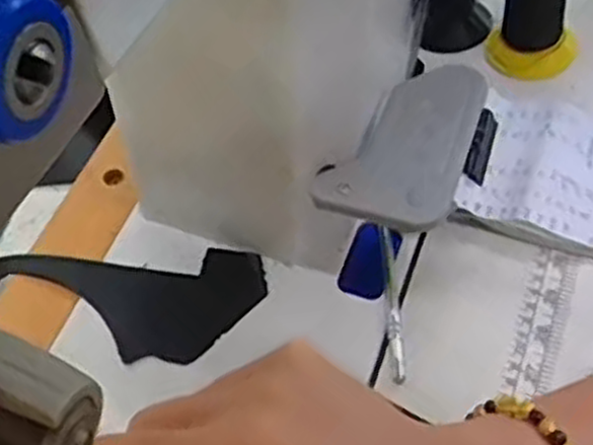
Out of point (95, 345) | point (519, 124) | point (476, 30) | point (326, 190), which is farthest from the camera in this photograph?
point (476, 30)

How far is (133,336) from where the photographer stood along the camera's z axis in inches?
18.30

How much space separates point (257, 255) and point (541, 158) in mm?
195

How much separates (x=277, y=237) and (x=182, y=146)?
0.276 feet

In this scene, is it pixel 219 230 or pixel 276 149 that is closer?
pixel 276 149

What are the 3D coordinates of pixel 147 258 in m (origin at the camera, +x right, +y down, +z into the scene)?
(-0.094, 0.023, 0.501)

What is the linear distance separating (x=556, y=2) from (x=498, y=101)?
0.283 ft

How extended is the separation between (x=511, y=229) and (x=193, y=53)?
0.769ft

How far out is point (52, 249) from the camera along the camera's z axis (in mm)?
515

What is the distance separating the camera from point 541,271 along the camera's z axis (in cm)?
48.5

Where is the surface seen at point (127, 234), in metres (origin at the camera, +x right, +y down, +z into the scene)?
(-0.109, 0.008, 0.513)

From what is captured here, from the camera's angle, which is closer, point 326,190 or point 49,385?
point 49,385

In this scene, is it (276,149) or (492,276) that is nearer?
(276,149)

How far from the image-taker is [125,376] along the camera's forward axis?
1.490 feet

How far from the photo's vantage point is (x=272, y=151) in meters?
0.43

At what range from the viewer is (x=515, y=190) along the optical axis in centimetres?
51.1

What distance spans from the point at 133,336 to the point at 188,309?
0.04 metres

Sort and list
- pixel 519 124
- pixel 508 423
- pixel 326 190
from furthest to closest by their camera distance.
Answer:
pixel 519 124, pixel 326 190, pixel 508 423

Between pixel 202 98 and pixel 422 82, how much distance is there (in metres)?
0.13

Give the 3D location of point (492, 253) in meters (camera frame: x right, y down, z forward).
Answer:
(0.122, 0.020, 0.500)

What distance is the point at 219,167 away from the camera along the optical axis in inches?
17.84

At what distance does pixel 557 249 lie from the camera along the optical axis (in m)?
0.49

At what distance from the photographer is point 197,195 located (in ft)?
1.57
